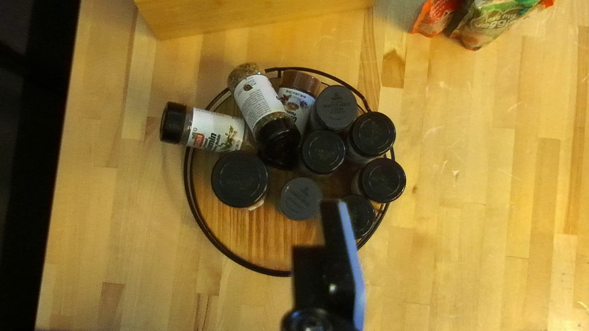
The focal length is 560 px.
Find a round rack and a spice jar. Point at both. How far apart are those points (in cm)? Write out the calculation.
Round rack: pixel (254, 234), depth ≈ 66.3 cm
Spice jar: pixel (268, 120), depth ≈ 57.1 cm
Gap in the image plane ≈ 12.7 cm
Depth gap = 66.3 − 57.1 = 9.2 cm
Straight-line distance = √(gap in the image plane² + depth gap²) = √(12.7² + 9.2²) = 15.7 cm
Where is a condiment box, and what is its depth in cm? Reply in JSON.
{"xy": [183, 12], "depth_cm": 62.3}
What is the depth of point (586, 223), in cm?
67.5
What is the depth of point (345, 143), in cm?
56.1
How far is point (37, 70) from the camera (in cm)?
89.7
